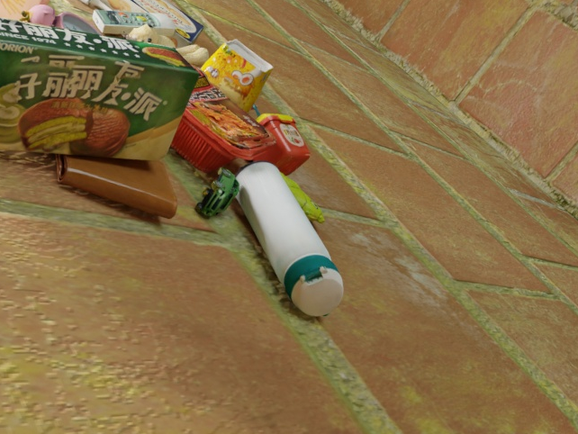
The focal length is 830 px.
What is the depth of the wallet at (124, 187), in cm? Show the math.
Edge pixels: (57, 164), (175, 194)
Real size: about 13.2 cm
Apparent size = sqrt((175 - 57)^2 + (194 - 164)^2) = 122 px
Depth = focal length * real size / apparent size = 830 * 13.2 / 122 = 89.8 cm
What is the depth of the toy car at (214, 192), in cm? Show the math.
Edge pixels: (233, 173), (201, 216)
Real size: about 6.5 cm
Apparent size = sqrt((233 - 201)^2 + (216 - 173)^2) = 54 px
Depth = focal length * real size / apparent size = 830 * 6.5 / 54 = 99.9 cm
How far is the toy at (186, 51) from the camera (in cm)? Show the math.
Edge pixels: (131, 29), (206, 60)
Real size: about 13.2 cm
Apparent size = sqrt((206 - 131)^2 + (60 - 29)^2) = 81 px
Depth = focal length * real size / apparent size = 830 * 13.2 / 81 = 135.3 cm
